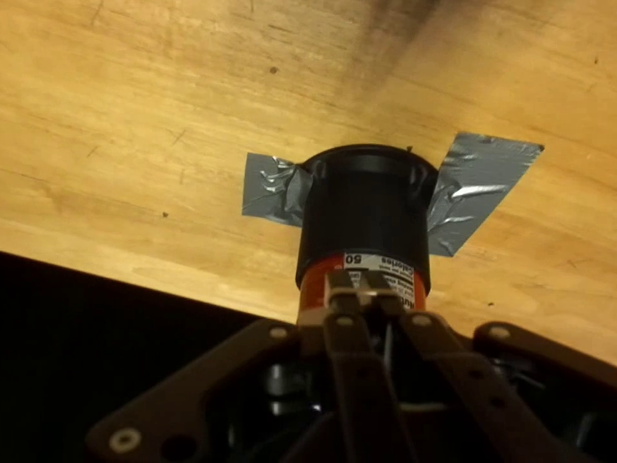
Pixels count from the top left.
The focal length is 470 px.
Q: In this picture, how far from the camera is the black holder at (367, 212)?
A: approx. 0.28 meters
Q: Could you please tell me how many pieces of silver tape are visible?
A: Two pieces.
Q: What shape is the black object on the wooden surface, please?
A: It is roughly cylindrical, with a rounded rim.
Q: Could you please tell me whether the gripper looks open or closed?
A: The gripper looks closed, or nearly so, with its fingertips close together.
